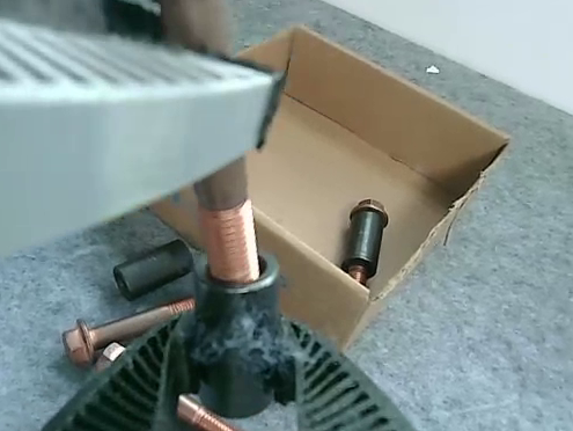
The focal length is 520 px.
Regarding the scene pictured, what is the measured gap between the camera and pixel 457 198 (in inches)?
12.72

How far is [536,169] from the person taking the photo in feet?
1.242

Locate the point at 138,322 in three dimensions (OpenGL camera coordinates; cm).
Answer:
(-6.6, -4.8, -22.9)

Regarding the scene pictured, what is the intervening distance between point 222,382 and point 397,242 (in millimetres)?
211

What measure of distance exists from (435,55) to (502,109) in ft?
0.244

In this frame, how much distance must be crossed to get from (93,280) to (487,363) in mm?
196

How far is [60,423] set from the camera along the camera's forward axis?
0.081 meters

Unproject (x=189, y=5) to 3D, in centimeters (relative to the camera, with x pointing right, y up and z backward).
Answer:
(-1.4, 2.9, -7.4)

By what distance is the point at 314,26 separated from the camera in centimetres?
48.1

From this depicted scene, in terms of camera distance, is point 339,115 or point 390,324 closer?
point 390,324

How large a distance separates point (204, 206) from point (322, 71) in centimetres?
26.1

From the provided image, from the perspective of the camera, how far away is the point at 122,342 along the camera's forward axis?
0.225 meters

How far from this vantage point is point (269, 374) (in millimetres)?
106

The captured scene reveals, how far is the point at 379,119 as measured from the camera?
0.331 meters

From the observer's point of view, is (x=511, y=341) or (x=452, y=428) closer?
(x=452, y=428)

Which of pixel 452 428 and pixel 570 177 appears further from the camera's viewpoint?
pixel 570 177

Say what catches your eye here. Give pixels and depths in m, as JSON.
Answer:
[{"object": "sleeve", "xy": [235, 336], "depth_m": 0.102}, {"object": "cardboard box", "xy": [392, 101], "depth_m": 0.320}]

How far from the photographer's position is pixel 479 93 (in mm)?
441
